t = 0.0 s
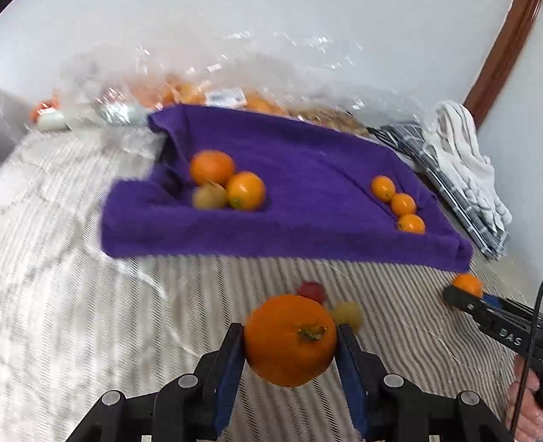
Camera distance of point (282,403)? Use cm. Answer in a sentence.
I'd say 12.2 cm.

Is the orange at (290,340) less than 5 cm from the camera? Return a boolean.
false

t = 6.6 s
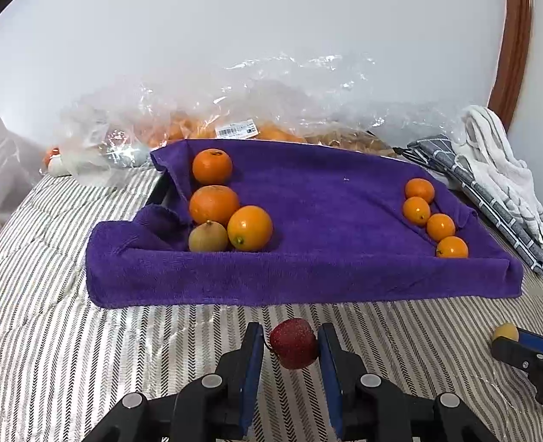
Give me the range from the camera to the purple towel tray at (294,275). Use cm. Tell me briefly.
About 15.2 cm from the camera.

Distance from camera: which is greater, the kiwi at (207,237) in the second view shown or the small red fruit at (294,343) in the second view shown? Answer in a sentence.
The kiwi is the farther one.

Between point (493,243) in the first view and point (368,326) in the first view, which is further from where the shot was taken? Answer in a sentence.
The farther one is point (493,243) in the first view.

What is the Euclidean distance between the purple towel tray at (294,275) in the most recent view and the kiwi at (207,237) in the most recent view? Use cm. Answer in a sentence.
I get 6.5 cm.

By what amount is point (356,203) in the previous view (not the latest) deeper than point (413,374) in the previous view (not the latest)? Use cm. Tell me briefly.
Approximately 14.1 cm.

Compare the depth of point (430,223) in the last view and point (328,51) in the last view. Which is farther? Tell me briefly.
Point (328,51) in the last view.

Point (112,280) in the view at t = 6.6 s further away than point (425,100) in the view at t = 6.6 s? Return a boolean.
false

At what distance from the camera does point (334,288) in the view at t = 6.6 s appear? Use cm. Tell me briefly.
Somewhere near 16.1 cm.

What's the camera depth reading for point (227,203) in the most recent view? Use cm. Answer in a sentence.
It's 20.4 cm away.

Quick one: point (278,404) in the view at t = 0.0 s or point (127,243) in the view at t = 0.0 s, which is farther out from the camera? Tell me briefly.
Farther: point (127,243) in the view at t = 0.0 s

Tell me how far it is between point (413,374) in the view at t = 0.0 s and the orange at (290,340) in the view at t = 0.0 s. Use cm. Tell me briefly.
13.3 cm or so.

